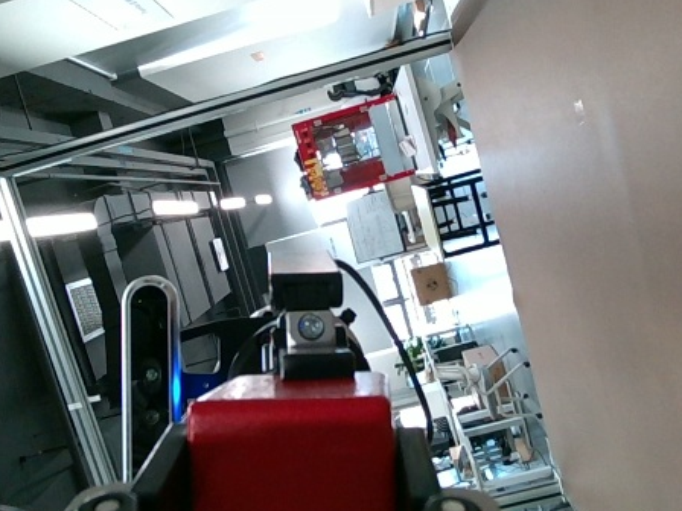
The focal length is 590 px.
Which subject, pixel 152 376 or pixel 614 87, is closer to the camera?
pixel 152 376

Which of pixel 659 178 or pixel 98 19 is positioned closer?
pixel 659 178

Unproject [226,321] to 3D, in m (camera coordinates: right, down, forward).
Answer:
(-0.066, 0.038, 0.339)

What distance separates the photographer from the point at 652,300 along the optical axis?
69.3 centimetres

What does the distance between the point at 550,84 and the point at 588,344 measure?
17.34 inches

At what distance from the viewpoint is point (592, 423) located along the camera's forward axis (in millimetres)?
1090

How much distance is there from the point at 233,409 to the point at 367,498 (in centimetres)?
3.8

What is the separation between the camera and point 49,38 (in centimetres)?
313.5

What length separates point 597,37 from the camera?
2.127 feet

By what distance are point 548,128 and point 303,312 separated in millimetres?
808

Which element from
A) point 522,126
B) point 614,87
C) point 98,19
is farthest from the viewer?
point 98,19

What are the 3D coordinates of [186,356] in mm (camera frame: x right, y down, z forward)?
(-91, 60, 349)

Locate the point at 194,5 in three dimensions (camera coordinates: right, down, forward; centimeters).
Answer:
(-80.8, -137.7, 319.3)

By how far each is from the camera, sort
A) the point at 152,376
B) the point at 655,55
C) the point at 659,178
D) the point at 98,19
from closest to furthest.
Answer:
1. the point at 152,376
2. the point at 655,55
3. the point at 659,178
4. the point at 98,19

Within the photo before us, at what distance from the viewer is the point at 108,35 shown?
10.911 feet

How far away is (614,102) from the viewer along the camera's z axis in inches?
25.75

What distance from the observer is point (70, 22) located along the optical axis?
3012 millimetres

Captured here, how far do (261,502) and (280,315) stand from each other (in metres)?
0.065

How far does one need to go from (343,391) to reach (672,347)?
0.653 m

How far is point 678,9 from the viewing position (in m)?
0.488

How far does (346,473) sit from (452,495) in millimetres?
28

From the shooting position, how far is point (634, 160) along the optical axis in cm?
64.6

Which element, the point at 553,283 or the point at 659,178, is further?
the point at 553,283
